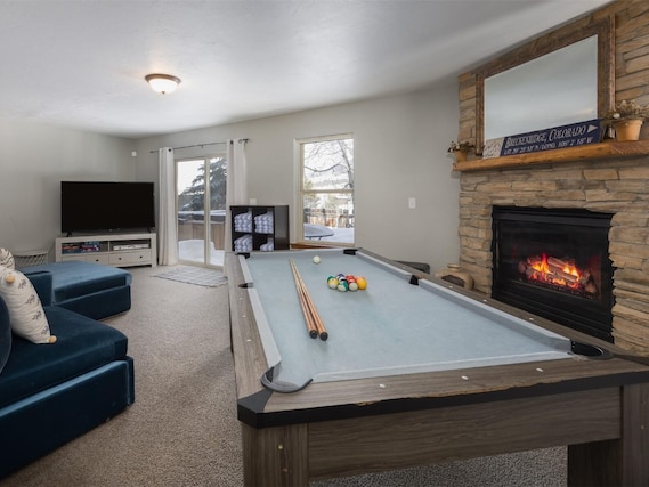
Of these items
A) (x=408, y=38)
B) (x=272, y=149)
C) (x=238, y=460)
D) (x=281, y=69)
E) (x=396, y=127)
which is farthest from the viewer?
(x=272, y=149)

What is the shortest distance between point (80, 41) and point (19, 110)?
2.84 m

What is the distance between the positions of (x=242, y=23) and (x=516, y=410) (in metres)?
2.67

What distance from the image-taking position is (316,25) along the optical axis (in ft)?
8.30

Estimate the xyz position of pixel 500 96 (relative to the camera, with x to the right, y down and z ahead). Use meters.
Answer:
(1.48, -1.25, 3.17)

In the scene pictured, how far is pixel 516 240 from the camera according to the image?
3.24 meters

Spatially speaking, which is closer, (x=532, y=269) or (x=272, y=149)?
(x=532, y=269)

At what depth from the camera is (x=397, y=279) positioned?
220 centimetres

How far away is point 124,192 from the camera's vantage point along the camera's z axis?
20.3ft

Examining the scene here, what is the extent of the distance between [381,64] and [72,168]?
5.39 m

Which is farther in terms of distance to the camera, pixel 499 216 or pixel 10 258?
pixel 499 216

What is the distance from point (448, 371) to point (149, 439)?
1.56 m

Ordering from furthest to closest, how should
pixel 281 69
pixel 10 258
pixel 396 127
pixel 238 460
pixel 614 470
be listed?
pixel 396 127 > pixel 281 69 > pixel 10 258 > pixel 238 460 > pixel 614 470

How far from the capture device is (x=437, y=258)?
4.00 meters

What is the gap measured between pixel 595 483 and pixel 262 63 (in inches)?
132

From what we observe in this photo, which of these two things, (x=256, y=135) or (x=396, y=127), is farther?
(x=256, y=135)

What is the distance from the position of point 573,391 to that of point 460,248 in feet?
9.73

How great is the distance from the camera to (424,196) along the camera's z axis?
4.03 m

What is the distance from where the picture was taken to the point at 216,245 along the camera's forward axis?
6194mm

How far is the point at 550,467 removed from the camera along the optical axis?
1.64 m

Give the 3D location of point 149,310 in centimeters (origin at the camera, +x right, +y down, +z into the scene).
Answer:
(-185, 71, 382)

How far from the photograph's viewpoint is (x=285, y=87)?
3.84m

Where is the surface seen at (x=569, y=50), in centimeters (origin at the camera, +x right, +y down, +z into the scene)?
(169, -134, 261)
